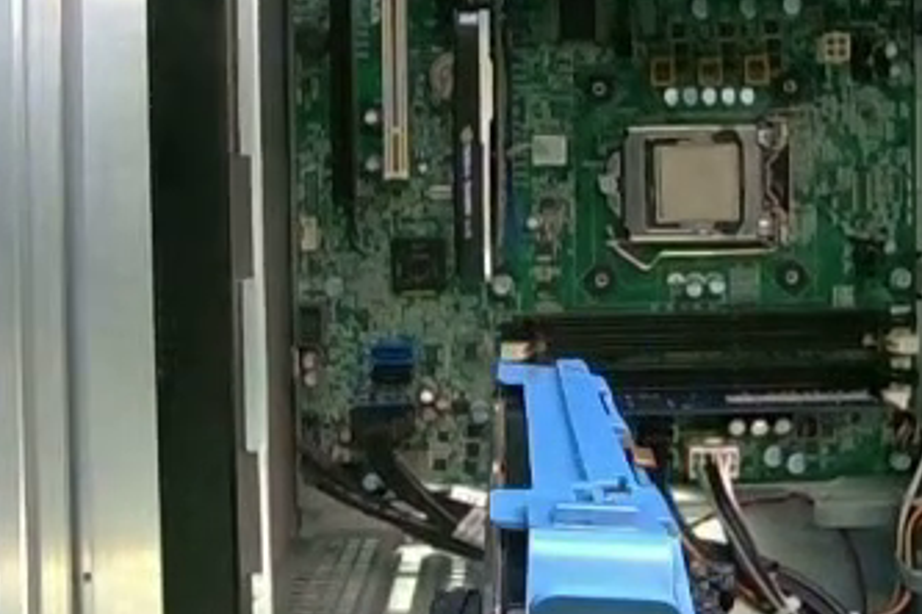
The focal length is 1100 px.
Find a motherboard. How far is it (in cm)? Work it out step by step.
Location: (627, 153)
Edge pixels: (297, 174), (915, 174)
Apparent span = 915 - 297 = 618 px
True span ~ 24.2 cm
Distance from the camera = focal length * true span / apparent span = 1100 * 24.2 / 618 = 43.1 cm
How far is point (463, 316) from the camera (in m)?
0.429
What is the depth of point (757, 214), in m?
0.423
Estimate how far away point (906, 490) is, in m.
0.436
